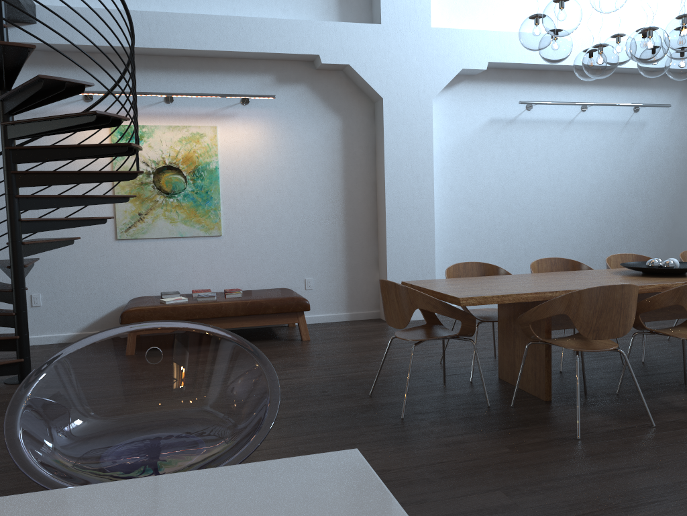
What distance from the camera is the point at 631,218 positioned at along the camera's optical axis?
8008 millimetres

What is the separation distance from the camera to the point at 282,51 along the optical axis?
250 inches

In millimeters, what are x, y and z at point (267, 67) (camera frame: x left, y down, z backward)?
(848, -2117, -6622)

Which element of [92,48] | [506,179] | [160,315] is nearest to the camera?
[160,315]

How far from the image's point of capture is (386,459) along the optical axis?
3057mm

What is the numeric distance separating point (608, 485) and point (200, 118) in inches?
209

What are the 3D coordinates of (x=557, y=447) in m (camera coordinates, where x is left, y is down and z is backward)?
(-1.13, 1.00, -3.14)

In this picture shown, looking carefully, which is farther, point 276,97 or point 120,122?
point 276,97

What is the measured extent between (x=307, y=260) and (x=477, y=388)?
311cm

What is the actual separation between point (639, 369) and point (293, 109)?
14.3 ft

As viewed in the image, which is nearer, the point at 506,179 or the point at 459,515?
the point at 459,515

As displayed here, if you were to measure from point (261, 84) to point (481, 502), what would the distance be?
5.24 metres

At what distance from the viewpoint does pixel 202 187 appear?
6.51 metres

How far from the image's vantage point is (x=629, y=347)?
3960 mm

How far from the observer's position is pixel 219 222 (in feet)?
21.6

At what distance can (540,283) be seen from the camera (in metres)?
4.07

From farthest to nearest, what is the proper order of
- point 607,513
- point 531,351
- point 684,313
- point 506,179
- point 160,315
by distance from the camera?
point 506,179 → point 160,315 → point 684,313 → point 531,351 → point 607,513

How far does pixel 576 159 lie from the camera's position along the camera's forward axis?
7728 millimetres

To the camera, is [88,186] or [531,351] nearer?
[531,351]

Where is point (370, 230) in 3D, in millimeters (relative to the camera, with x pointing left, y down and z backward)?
(-322, -322, -7055)

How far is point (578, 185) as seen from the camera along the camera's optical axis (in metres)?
7.76

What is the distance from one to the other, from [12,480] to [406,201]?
16.0 feet

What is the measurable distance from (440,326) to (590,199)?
462cm
